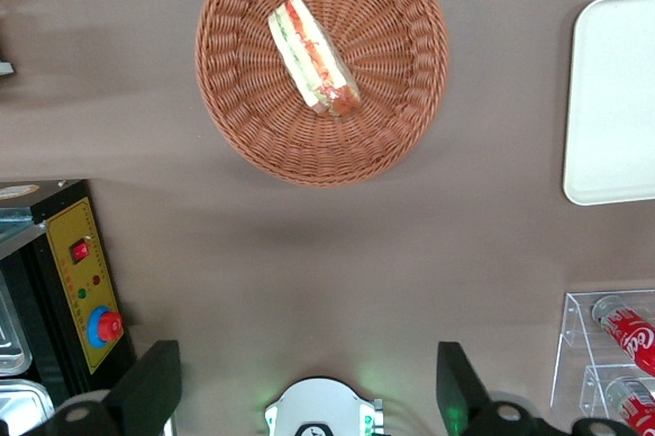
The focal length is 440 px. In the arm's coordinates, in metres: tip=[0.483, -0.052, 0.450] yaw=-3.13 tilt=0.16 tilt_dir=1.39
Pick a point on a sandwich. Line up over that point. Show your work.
Sandwich: pixel (325, 83)
Where the gripper would land: (343, 141)
Error right in the image ≈ -0.014 m
Error up in the image ≈ 0.080 m
Image right, in the arm's axes = (cos(yaw), sin(yaw)) = (cos(-3.13), sin(-3.13)) = (-1.000, -0.012)
Image up, in the arm's axes = (-sin(yaw), cos(yaw)) = (0.012, -1.000)
Move = error right · image right + error up · image up = -0.014 · (-1.000, -0.012) + 0.080 · (0.012, -1.000) = (0.015, -0.080) m
New position = tip + move = (0.483, -0.052) + (0.015, -0.080) = (0.498, -0.132) m
Distance to move = √(0.015² + (-0.080)²) = 0.081 m
Lined up before the move (within 0.02 m)? 0.081 ≥ 0.02, so no
